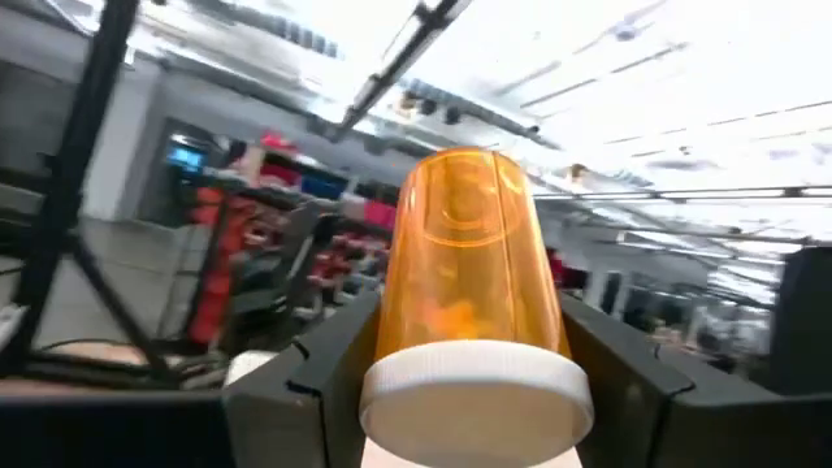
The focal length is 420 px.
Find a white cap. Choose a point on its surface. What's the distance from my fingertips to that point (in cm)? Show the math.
Where the fingertips would meet: at (458, 307), depth ≈ 10.9 cm
White cap: at (475, 389), depth ≈ 6.8 cm
Forward = object depth - fingertip depth = 6.8 - 10.9 = -4.1 cm
Right of the fingertips ≈ -0.1 cm
Down from the fingertips ≈ 0.7 cm
Total distance = √(forward² + right² + down²) = √((-4.1)² + (-0.1)² + 0.7²) = 4.2 cm
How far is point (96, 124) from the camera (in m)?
0.638
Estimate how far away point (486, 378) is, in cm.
6.7
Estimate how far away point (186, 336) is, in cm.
238.7
